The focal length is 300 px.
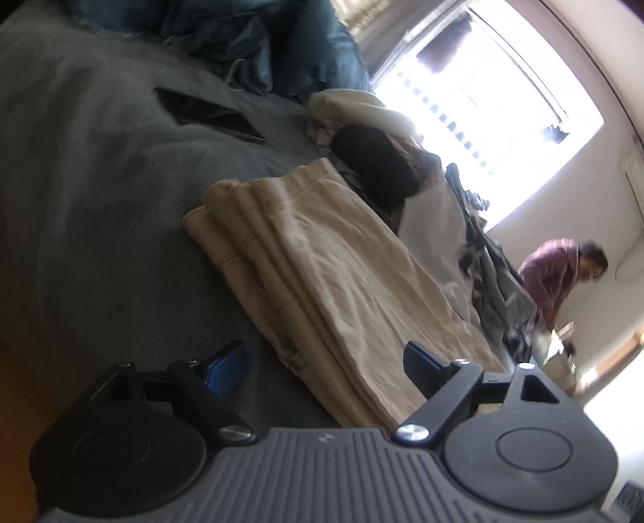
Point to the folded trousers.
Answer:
(322,274)

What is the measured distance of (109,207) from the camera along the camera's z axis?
0.485 feet

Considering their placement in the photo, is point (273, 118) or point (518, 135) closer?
point (273, 118)

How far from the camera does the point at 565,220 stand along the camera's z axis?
1.852 meters

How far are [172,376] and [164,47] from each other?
0.624m

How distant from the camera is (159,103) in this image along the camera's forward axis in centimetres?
24.4

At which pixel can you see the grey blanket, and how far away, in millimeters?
[101,201], 145 millimeters

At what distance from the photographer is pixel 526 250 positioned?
2.071 metres

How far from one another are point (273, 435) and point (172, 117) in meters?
0.309

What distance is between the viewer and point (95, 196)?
0.142 m

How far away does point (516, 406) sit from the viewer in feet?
0.207

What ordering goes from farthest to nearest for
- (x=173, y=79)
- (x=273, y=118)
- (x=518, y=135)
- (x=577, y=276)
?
(x=518, y=135)
(x=577, y=276)
(x=273, y=118)
(x=173, y=79)

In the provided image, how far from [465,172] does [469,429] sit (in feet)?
9.267

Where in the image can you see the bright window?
(483, 121)

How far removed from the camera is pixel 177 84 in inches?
12.13

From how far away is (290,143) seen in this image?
46.1 centimetres

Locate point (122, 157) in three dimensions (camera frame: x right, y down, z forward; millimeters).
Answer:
(-152, -90, 171)

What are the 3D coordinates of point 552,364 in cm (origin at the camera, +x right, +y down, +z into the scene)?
(161.5, 61.8, 164.2)

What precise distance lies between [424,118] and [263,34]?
215.3 centimetres

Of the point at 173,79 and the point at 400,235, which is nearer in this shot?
the point at 173,79
